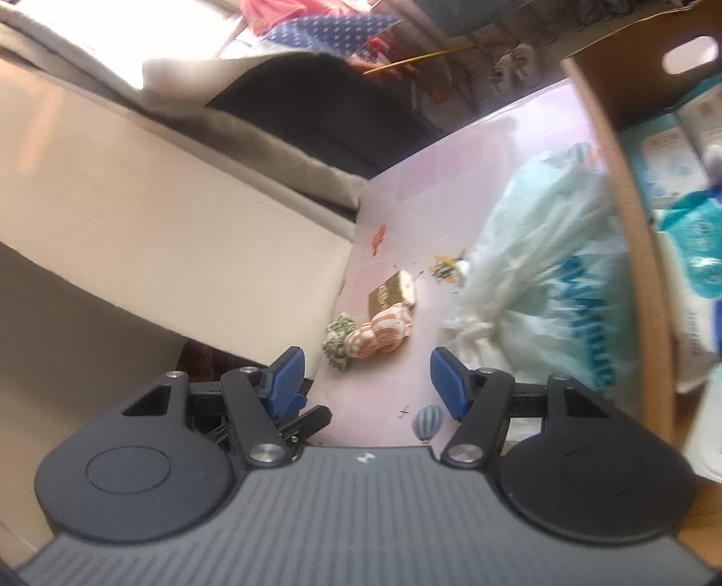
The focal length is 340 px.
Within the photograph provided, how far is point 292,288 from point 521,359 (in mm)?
476

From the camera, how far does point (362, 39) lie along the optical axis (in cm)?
72.2

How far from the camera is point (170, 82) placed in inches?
18.46

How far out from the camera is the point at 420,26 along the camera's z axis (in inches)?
46.41

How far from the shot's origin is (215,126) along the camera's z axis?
0.56 metres

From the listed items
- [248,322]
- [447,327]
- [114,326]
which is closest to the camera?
[447,327]

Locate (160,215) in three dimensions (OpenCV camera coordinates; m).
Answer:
(-0.346, -0.104, 0.483)

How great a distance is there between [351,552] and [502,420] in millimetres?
46

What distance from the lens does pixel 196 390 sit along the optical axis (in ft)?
0.26

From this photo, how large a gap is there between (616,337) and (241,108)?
723 mm

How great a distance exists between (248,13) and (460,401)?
1.72 metres

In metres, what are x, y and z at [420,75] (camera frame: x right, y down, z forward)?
(0.251, -0.969, 1.392)

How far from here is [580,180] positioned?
0.718ft

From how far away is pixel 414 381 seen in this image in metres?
0.40

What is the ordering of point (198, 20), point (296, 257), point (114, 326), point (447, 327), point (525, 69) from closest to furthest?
1. point (447, 327)
2. point (296, 257)
3. point (114, 326)
4. point (525, 69)
5. point (198, 20)

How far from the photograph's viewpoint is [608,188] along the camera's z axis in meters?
0.21

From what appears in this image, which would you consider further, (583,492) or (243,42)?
(243,42)

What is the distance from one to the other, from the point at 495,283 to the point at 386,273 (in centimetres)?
32.7

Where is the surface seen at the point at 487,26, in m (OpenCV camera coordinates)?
(0.503, -1.062, 1.064)

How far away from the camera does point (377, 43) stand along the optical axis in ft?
4.22

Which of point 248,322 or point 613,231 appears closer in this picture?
point 613,231

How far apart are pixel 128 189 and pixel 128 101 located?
0.20m

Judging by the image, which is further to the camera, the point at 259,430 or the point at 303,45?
the point at 303,45
